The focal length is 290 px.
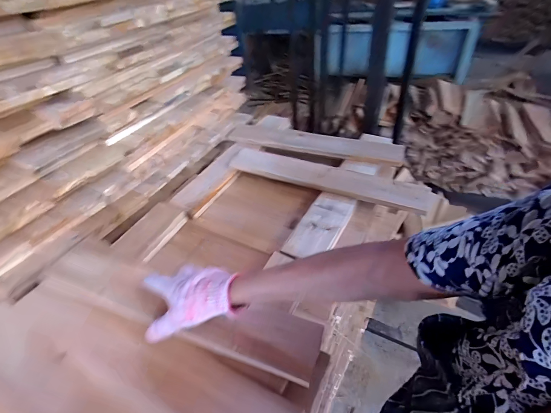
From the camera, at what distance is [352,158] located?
2.517 ft

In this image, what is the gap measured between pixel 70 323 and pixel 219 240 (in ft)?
0.96

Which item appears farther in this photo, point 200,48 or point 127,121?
point 200,48

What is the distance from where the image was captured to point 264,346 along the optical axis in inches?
15.77

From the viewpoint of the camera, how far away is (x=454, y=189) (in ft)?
5.80

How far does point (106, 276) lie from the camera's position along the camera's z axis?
1.663 feet

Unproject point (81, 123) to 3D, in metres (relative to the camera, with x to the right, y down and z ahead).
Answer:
(-0.385, -0.166, 0.584)

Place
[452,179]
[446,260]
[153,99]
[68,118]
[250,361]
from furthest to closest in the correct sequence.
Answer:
[452,179] > [153,99] > [68,118] > [250,361] > [446,260]

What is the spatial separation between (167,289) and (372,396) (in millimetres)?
1143

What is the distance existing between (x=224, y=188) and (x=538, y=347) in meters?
0.66

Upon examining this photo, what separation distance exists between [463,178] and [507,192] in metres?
0.23

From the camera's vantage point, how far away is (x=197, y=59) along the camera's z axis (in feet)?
2.54

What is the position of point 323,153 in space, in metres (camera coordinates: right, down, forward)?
(0.130, -0.143, 0.801)

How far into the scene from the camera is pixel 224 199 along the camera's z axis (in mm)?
742

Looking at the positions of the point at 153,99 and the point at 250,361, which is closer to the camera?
the point at 250,361

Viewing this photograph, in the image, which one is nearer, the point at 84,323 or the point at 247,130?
the point at 84,323

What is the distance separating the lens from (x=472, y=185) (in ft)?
5.57

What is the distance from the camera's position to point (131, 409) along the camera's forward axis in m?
0.37

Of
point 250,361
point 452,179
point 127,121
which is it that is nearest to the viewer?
point 250,361

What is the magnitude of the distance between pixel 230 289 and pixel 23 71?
47.5cm

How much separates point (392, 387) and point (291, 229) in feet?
3.28

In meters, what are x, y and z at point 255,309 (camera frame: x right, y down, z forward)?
(-0.029, 0.152, 0.435)

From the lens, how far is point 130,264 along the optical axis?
1.710 feet
